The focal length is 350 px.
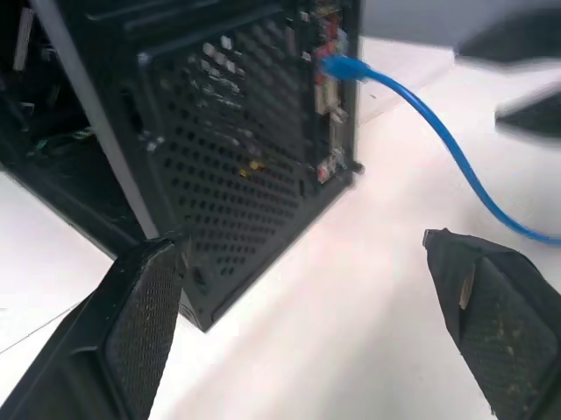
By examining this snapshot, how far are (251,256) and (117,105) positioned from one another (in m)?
0.131

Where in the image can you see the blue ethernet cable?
(438,130)

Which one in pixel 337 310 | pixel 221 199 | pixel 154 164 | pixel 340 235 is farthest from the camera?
pixel 340 235

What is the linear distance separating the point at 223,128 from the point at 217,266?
0.081 metres

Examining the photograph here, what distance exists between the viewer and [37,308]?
25.0cm

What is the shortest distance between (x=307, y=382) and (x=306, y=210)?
0.406ft

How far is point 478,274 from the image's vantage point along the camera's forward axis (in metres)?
0.074

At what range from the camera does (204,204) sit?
175mm

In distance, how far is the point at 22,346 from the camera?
9.05 inches

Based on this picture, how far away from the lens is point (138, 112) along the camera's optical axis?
13.0 cm

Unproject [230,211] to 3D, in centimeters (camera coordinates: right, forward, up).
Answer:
(-2.8, 19.4, 0.0)

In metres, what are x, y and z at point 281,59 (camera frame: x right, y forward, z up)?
(0.000, 0.183, 0.081)

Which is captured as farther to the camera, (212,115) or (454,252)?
(212,115)

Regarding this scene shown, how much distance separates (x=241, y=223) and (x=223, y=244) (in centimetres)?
1.7

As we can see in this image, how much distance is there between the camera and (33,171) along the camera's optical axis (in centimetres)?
36.3

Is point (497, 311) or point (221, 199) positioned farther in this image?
point (221, 199)

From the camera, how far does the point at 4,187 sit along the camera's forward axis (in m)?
0.376

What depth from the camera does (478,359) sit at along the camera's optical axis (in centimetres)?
7.5
